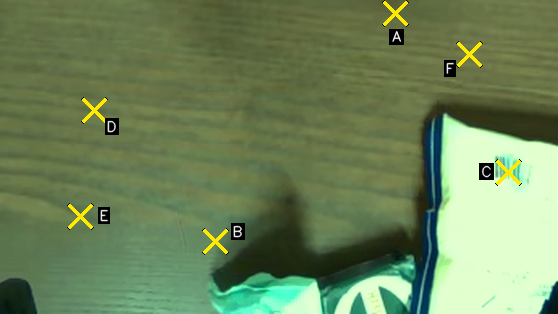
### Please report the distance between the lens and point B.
Around 31.7cm.

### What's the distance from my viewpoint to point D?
The camera is 31.2cm from point D.

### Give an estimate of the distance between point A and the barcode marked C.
Around 12.3cm, point to point.

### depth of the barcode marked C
27.4cm or so.

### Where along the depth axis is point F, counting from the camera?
It's about 33.4cm away.

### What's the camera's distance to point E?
The depth is 31.0cm.

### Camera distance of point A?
Estimated at 33.0cm.

